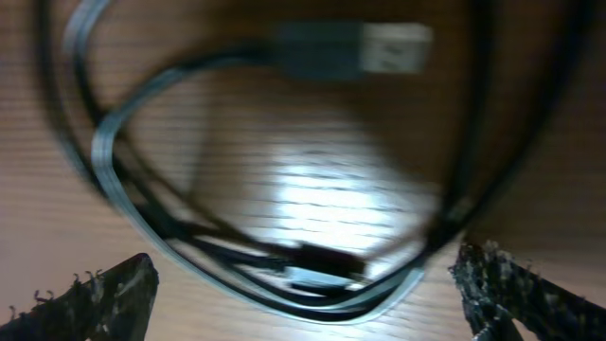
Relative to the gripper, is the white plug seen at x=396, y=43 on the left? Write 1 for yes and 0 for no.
0
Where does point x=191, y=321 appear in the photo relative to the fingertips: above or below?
below
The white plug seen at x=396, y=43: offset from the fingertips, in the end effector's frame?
right: 2.4 cm, up: 6.8 cm, forward: 0.9 cm
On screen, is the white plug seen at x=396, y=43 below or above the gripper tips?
above
